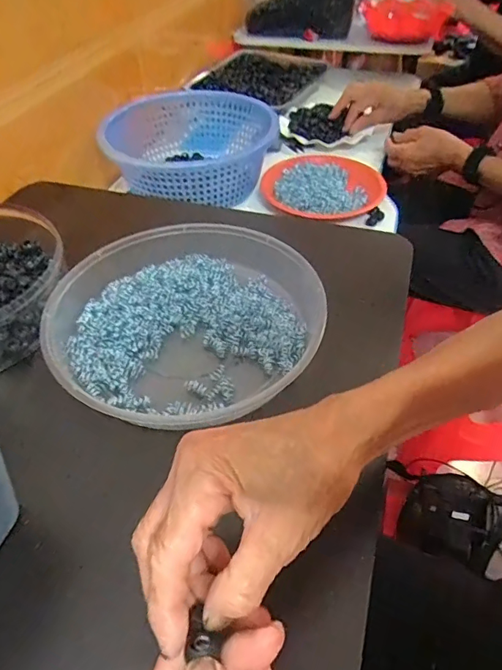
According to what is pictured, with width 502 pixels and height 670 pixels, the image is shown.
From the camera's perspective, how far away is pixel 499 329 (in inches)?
11.39

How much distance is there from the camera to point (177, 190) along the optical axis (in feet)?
2.326

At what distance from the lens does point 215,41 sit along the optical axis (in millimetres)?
1362

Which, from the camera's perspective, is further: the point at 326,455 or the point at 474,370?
the point at 474,370

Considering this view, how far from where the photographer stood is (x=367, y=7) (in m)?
1.257

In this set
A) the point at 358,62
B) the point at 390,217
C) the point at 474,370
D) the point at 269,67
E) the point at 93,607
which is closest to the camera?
the point at 474,370

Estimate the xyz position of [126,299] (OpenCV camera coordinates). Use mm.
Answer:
(-116, -33, 442)

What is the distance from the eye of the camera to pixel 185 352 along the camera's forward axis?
40.8 centimetres

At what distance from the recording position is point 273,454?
0.215 metres

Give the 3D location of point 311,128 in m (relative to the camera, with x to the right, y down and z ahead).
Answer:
(0.118, -0.403, 0.925)

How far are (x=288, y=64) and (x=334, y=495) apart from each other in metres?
1.263

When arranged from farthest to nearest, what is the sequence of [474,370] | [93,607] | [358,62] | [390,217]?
[358,62], [390,217], [93,607], [474,370]

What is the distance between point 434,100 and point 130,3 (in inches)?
40.99

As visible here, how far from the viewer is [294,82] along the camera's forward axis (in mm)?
1215

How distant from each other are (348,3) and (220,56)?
1.259 feet

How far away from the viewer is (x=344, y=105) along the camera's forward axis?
969 mm

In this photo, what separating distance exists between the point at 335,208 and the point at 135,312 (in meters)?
0.403

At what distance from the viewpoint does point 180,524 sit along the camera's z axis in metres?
0.207

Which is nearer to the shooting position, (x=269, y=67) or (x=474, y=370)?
(x=474, y=370)

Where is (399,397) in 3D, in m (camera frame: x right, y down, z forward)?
(0.075, 0.032, 0.238)

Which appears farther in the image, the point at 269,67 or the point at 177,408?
the point at 269,67

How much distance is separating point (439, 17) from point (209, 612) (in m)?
1.386

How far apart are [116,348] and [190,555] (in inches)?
9.16
